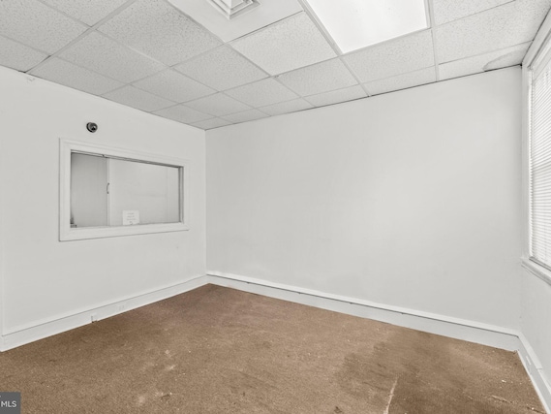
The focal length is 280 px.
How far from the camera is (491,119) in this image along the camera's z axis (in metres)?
2.82

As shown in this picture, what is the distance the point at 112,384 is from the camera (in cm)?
204

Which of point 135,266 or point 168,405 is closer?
point 168,405

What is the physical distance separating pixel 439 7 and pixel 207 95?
2.37 metres

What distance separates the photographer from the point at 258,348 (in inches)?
103

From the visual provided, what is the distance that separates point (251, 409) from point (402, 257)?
2.26 meters

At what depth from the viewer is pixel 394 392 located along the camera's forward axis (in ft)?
6.80

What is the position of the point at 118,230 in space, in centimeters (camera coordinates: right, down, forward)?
(-201, 30, 350)

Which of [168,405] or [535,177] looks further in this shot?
[535,177]

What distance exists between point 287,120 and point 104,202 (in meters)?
3.05

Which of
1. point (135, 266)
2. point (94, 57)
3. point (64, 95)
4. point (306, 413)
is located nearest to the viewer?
point (306, 413)

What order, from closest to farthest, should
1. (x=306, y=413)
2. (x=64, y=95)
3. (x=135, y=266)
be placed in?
1. (x=306, y=413)
2. (x=64, y=95)
3. (x=135, y=266)

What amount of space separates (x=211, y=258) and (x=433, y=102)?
383 cm

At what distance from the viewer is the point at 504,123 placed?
9.08ft

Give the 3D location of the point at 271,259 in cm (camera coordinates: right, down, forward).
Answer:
(-7, 78, 418)

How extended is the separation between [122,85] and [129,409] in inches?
118

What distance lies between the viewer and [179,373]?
7.21 ft

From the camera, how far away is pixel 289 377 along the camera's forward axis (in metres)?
2.20

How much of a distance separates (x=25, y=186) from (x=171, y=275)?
2.17 m

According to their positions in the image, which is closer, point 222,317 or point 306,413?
point 306,413

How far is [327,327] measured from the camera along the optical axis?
10.3ft

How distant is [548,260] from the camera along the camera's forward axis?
2.18 m

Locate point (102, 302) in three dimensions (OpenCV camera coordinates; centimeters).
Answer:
(-210, 115, 330)
